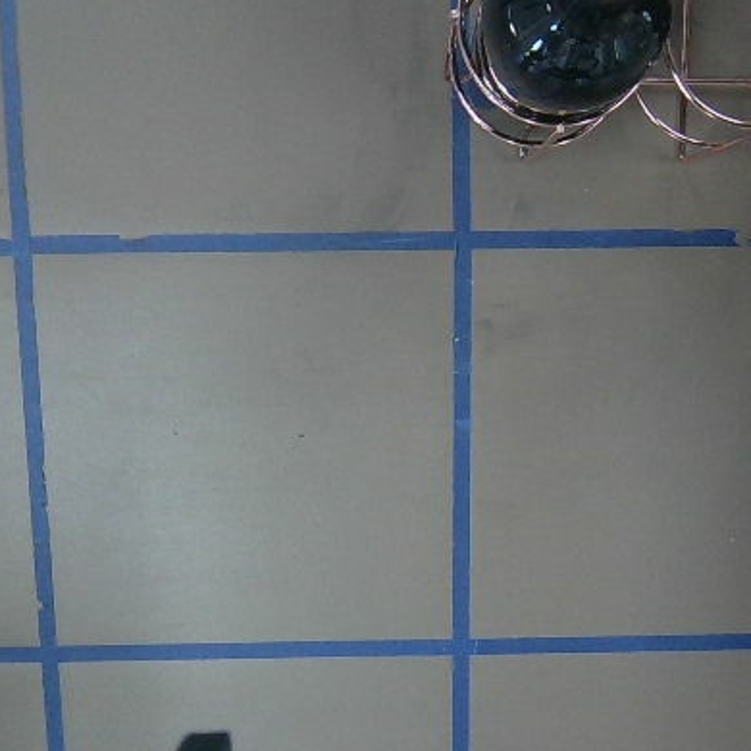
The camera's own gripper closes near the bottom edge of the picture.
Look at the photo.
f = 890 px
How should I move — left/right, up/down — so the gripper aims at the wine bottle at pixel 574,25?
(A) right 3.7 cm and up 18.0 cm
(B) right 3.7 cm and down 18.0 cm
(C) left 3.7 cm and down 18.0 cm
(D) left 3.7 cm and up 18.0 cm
A
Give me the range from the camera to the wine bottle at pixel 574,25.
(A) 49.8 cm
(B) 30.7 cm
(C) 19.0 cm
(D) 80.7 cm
B
